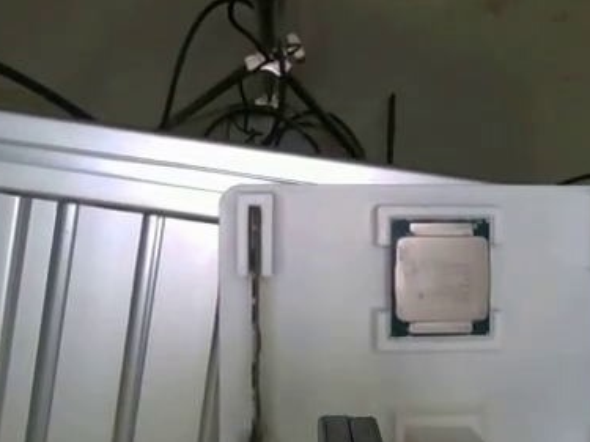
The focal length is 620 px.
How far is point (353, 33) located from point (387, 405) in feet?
3.183

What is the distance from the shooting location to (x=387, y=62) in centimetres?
115.2

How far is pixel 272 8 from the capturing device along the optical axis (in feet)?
1.751

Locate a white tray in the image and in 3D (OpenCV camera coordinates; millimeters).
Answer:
[526, 323], at (108, 48, 288)

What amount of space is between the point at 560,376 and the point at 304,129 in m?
0.831

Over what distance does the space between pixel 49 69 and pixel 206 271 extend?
964mm

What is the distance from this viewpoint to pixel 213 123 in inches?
39.53

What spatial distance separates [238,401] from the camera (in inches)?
11.06

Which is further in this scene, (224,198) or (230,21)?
(230,21)

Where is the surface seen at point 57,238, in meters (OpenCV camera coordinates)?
(-0.110, 0.008, 0.287)

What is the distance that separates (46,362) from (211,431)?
0.271ft

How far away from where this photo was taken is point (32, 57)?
3.655 feet

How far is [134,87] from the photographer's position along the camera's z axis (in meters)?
1.121

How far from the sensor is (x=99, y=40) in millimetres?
1122

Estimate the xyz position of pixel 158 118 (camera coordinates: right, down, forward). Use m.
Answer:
(-0.247, -0.186, 1.120)

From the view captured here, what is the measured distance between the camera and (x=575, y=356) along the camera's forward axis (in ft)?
0.949

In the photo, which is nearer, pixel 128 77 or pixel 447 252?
pixel 447 252
